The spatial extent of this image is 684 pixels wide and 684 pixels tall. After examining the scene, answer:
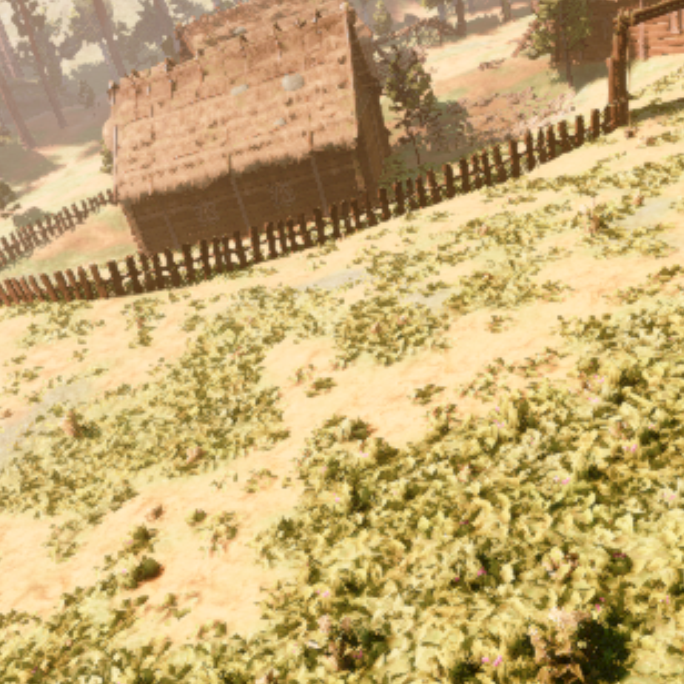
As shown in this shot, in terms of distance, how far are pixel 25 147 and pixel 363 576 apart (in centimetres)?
6745

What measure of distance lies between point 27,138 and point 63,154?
502 cm

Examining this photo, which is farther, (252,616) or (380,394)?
(380,394)

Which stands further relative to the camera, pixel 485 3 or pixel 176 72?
pixel 485 3

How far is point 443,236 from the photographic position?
2280 cm

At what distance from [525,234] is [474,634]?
47.9ft

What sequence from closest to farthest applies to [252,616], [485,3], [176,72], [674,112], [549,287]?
[252,616]
[549,287]
[674,112]
[176,72]
[485,3]

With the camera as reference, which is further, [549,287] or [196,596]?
[549,287]

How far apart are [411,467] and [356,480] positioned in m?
1.08

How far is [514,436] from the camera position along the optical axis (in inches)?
478

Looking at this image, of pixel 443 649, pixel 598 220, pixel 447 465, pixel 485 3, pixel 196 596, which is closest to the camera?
pixel 443 649

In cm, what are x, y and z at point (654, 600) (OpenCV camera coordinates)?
(335, 285, 779)

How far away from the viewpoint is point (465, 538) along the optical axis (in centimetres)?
1003

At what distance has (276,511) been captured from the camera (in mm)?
12989

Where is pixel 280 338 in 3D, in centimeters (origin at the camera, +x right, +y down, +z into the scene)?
(-179, 1, 1995)

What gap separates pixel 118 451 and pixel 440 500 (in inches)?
357

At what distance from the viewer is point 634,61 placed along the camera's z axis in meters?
40.7

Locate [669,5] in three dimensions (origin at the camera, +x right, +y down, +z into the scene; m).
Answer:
(10.70, -10.95, 26.23)

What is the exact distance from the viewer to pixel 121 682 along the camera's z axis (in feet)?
31.4

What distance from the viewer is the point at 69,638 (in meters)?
11.1

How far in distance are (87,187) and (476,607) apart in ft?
162

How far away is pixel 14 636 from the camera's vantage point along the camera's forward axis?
11556 mm

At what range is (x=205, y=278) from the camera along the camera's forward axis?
24.9 meters
